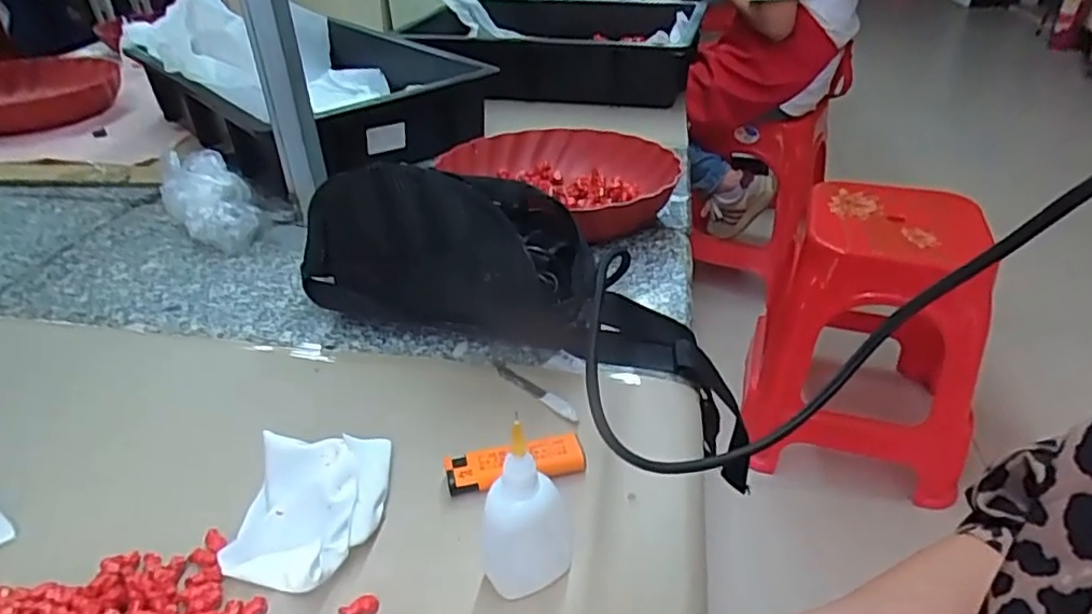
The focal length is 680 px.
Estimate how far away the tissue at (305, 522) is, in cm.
36.7
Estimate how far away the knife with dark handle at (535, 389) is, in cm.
45.9
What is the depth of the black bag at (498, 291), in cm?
51.1
